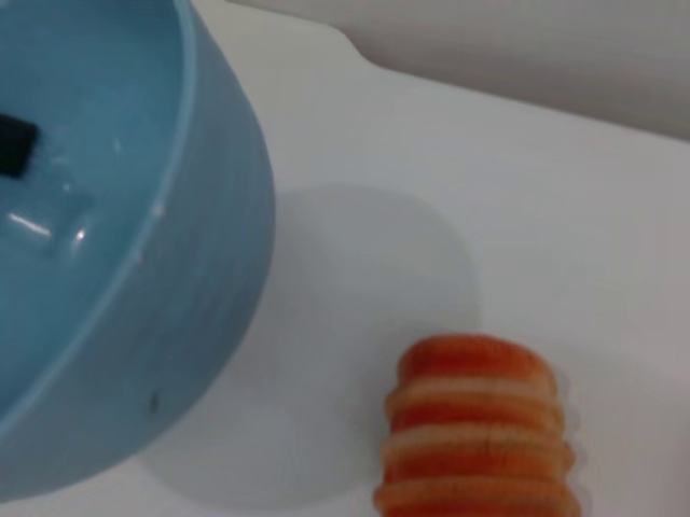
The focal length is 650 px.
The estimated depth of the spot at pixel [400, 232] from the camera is 32.5 centimetres.
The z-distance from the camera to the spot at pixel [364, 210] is 33.8 centimetres.
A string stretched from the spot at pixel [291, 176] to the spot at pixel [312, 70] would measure 9.4 centimetres.
